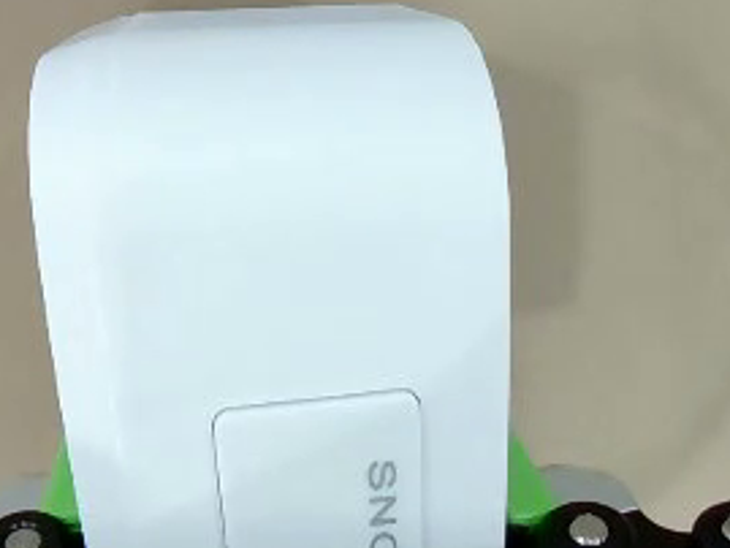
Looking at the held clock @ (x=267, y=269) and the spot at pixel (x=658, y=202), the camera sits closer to the held clock @ (x=267, y=269).
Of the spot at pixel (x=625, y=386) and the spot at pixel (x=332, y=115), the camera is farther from the spot at pixel (x=625, y=386).
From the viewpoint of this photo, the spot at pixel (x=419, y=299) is 0.10 m away.
